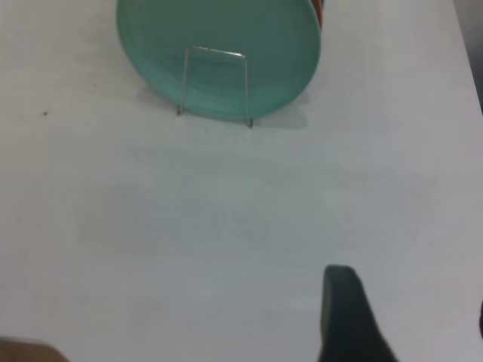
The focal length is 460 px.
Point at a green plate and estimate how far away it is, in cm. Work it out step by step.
Location: (275, 33)
Opposite edges: (130, 59), (318, 59)
Size in pixels = 318 − 130 = 188 px
True size ≈ 19.8 cm
Depth = focal length × true size / size in pixels = 460 × 19.8 / 188 = 48.4 cm
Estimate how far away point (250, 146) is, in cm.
51.3
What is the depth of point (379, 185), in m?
0.499
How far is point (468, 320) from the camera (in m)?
0.431
